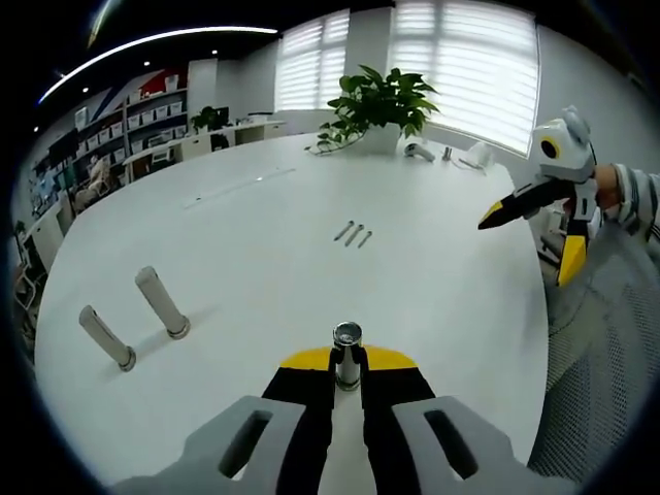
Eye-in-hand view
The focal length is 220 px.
Q1. How long would a straight line from the spot at pixel (390,113) to the leafy potted plant at (377,104) be? Measure in inches.
A1. Approximately 2.1 in

Q2. is the leafy potted plant at (377,104) nearer to camera compared to the upright metal pin at (347,351)
Return a boolean.
A2. False

Q3. The spot at pixel (351,71) or the spot at pixel (203,175): which one is nearer the camera?
A3. The spot at pixel (203,175)

Q4. Between the spot at pixel (372,318) and the spot at pixel (499,146), which is at greater depth?
A4. The spot at pixel (499,146)

Q5. Estimate the distance between the camera and the spot at pixel (446,167). Measure in inches.
A5. Approximately 28.2 in

